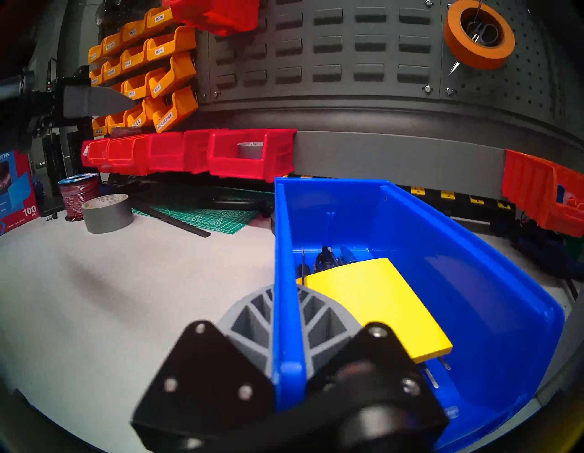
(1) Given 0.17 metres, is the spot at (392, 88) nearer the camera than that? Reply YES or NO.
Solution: NO
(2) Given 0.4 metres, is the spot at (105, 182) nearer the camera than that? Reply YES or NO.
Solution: NO
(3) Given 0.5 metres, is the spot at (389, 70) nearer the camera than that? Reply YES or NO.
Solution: YES
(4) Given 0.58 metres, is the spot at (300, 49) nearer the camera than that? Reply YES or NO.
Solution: YES
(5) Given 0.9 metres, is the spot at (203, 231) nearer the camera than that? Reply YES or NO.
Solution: YES
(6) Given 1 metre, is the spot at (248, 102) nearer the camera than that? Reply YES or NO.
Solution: YES
